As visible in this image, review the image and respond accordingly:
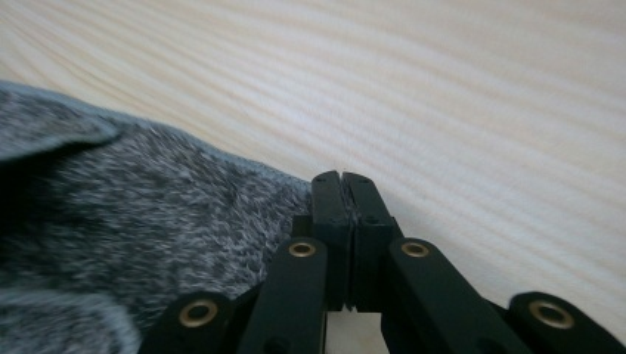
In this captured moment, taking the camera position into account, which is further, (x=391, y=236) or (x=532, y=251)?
(x=532, y=251)

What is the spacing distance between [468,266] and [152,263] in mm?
111

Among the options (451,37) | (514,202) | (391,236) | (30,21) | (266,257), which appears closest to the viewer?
(391,236)

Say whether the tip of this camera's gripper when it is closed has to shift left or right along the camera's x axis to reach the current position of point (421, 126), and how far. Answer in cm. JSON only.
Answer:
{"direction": "right", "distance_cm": 3.8}

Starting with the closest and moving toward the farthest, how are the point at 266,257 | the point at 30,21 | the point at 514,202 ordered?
the point at 266,257 < the point at 514,202 < the point at 30,21

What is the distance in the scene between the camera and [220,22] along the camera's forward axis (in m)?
0.172

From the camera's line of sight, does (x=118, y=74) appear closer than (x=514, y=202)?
No

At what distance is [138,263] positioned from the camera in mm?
110

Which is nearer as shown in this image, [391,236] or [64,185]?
[391,236]

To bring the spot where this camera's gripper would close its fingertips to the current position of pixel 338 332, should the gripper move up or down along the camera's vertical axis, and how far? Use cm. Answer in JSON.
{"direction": "down", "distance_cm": 4.8}

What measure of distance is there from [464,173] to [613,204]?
53 mm

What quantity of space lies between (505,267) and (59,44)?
0.246m

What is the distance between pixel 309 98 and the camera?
0.148 m

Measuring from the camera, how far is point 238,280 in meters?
0.099

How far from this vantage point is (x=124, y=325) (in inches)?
3.78

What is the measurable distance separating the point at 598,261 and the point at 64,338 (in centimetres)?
17.6

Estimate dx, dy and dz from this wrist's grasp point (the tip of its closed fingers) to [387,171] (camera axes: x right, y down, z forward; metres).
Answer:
(0.022, -0.009, 0.019)

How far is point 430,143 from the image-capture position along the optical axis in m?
0.134

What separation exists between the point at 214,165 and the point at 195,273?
0.041 metres

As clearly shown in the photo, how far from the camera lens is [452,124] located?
13.6cm

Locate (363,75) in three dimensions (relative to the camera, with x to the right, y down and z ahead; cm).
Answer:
(2.4, -4.7, 14.9)

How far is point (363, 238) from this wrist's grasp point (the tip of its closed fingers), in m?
0.037

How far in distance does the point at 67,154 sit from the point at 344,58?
13.1 cm

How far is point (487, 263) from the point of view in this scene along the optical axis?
115mm

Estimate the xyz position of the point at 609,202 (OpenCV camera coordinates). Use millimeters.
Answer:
(109, 10, 118)

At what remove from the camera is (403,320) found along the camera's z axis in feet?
0.218

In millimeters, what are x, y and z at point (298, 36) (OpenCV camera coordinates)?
(-7, -71, 162)
